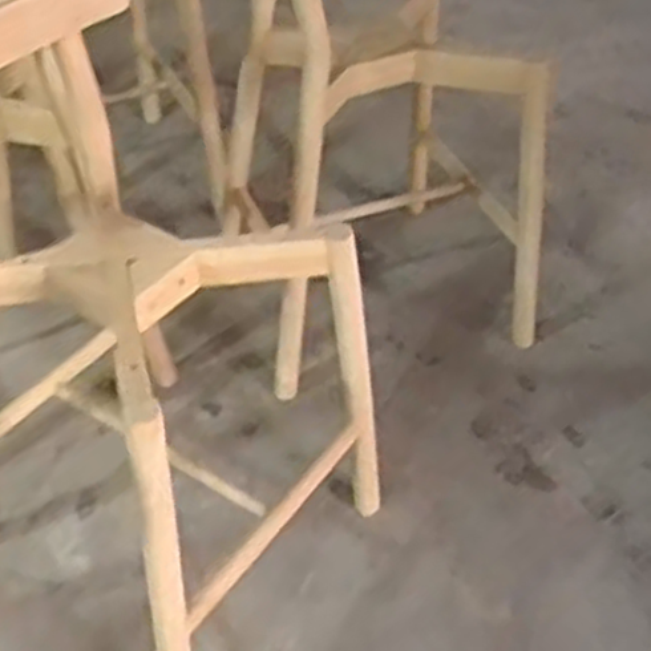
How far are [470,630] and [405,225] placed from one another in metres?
0.889

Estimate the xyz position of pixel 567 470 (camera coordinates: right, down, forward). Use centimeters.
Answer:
(41.3, 24.6, 178.3)

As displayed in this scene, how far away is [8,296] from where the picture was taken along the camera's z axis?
4.159ft

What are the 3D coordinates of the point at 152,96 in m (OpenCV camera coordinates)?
(-0.403, -0.532, 2.362)

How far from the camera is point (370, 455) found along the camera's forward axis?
1.569 metres

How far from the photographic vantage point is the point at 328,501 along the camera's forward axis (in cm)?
172.4

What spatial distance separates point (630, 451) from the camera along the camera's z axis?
6.131 feet

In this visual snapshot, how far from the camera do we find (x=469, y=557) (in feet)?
5.472

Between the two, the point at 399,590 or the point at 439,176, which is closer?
the point at 399,590

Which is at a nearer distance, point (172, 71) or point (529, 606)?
point (529, 606)

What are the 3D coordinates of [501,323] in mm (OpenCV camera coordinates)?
(327, -5, 1925)

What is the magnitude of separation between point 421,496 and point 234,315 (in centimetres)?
56.6

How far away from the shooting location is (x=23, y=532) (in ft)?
5.473

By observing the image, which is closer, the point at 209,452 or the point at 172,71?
the point at 209,452

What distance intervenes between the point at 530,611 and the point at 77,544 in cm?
72.4

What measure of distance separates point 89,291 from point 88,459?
0.585 m

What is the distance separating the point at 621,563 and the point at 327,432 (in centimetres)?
49.9

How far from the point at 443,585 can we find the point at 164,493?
2.143 ft

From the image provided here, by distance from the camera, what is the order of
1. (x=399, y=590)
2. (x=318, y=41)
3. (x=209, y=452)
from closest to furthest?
(x=318, y=41) < (x=399, y=590) < (x=209, y=452)

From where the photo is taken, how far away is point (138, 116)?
94.65 inches

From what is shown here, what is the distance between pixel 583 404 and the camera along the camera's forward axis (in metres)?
1.906

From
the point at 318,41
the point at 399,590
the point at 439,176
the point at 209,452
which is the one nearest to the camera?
the point at 318,41

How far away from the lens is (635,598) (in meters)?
1.586
